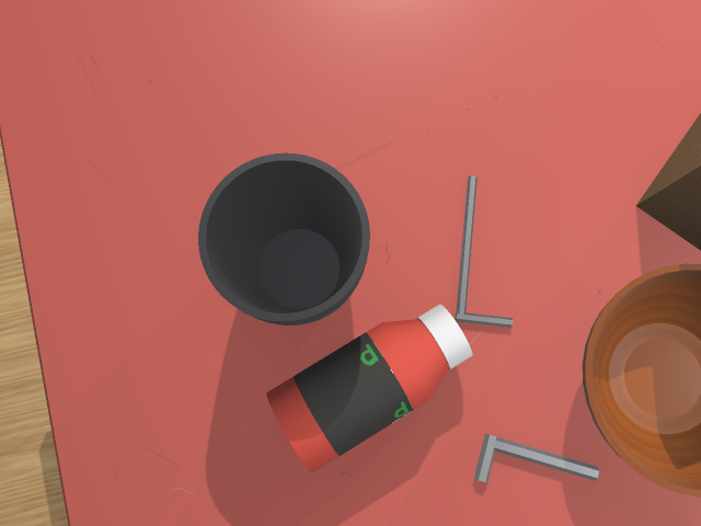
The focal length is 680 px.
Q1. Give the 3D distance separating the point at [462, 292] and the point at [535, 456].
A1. 9.0 centimeters

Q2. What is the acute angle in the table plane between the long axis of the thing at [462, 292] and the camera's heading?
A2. 7 degrees

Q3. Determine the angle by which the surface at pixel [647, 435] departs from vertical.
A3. 52 degrees

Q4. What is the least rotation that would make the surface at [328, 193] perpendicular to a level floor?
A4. 4 degrees

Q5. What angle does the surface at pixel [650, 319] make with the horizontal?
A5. 38 degrees

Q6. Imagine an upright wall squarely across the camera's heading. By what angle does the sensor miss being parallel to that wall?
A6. 80 degrees

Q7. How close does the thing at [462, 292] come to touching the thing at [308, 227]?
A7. 5.8 centimeters

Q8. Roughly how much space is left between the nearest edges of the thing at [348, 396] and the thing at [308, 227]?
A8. 1.8 centimeters

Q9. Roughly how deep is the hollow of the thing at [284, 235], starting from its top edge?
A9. 8.3 centimeters

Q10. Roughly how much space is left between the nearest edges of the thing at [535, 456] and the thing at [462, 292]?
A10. 5.5 centimeters

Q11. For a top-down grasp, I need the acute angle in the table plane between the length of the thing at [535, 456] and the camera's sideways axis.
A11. 16 degrees

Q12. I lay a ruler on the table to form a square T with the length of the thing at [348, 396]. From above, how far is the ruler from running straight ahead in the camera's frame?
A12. 31 degrees

